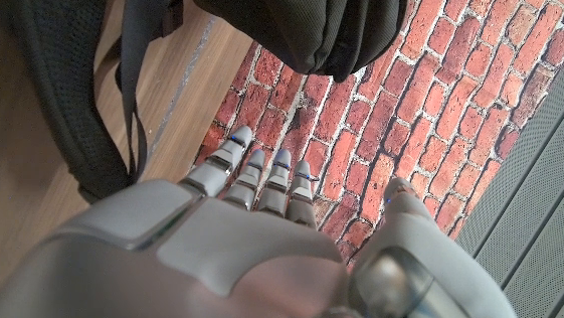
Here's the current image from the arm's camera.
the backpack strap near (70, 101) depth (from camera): 14.0 centimetres.
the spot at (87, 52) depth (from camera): 15.2 centimetres.
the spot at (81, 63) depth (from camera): 14.9 centimetres.
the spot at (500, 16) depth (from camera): 58.6 centimetres.
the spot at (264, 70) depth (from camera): 57.5 centimetres.
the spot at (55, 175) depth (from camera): 20.9 centimetres.
